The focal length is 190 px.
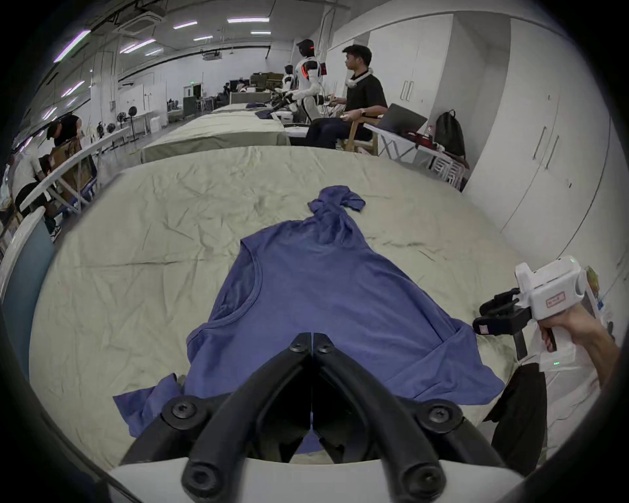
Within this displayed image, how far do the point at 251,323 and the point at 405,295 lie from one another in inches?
10.81

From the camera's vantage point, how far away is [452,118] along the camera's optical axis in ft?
3.825

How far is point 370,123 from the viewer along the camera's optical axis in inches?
43.08

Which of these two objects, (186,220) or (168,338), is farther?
(186,220)

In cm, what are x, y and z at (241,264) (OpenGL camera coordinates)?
(-13.0, -2.0, -31.8)

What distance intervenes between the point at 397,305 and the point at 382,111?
1505 mm

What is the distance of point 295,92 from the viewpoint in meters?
1.560

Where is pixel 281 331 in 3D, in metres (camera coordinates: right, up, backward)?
(-0.047, -0.114, -0.252)

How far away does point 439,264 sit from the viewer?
40.9cm

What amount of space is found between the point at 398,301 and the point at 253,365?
0.262 m

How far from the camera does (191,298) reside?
0.847ft

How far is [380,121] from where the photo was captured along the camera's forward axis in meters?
0.953

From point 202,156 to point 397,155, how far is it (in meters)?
1.322

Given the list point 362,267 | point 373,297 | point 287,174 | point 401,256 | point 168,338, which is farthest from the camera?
point 287,174

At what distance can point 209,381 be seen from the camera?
175mm

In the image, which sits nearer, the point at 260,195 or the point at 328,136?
the point at 260,195

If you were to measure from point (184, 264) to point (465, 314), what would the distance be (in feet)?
1.959

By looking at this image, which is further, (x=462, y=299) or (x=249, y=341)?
(x=462, y=299)

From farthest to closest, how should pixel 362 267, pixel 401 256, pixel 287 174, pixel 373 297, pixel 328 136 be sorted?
pixel 328 136 → pixel 287 174 → pixel 401 256 → pixel 362 267 → pixel 373 297

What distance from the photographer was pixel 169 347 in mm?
196

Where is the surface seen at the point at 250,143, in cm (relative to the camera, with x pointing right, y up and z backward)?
(-45.0, 76.6, -110.8)

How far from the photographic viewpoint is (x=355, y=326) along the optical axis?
27.3 cm

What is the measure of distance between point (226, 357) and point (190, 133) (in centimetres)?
159.4
